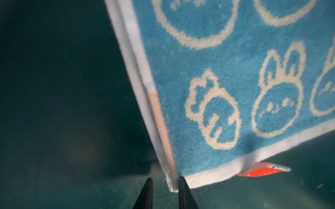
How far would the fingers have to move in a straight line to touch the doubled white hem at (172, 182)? 1.4 centimetres.
